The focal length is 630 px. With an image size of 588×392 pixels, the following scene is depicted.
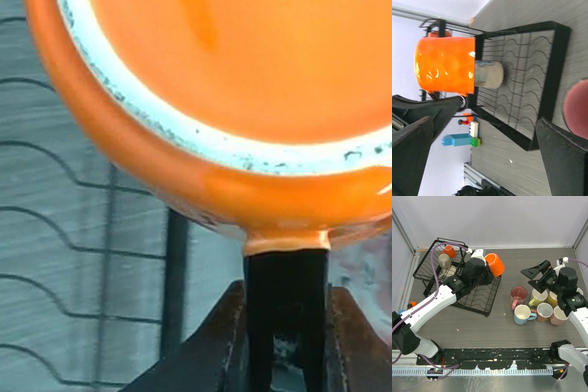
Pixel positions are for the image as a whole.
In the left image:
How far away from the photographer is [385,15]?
9.4cm

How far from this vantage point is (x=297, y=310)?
0.106 meters

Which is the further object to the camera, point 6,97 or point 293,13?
point 6,97

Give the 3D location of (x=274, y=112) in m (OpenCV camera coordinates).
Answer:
(0.012, -0.013, 0.094)

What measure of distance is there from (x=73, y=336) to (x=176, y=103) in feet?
0.895

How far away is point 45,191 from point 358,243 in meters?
0.170

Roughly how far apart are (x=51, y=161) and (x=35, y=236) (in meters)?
0.041

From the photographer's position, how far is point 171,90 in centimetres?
9.7

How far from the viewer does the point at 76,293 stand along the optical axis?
351mm

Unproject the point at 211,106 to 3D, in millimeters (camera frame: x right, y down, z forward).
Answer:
(3, -13, 96)

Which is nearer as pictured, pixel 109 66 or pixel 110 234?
pixel 109 66

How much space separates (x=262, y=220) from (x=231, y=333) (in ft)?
0.064

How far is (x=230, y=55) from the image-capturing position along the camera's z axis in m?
0.098

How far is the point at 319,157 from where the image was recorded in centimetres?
9.1

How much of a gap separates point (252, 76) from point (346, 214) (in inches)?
0.99

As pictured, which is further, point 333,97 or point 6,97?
point 6,97

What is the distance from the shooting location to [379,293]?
301mm

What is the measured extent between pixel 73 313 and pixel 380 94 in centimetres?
28.4

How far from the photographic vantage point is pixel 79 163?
36.3 cm

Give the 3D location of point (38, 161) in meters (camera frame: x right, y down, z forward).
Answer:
(-0.082, -0.018, 0.356)

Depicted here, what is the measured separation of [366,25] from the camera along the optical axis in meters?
0.094
